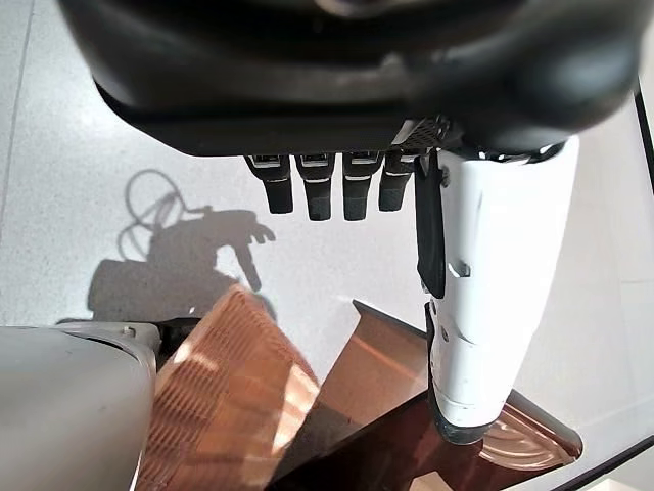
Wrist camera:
The estimated depth of the point at (85, 214) from the camera is 566 mm.
The direct distance between the point at (85, 214) and the point at (282, 280) works out to 361 mm.
Of the point at (351, 385) and the point at (29, 296), the more distant from the viewpoint is the point at (351, 385).
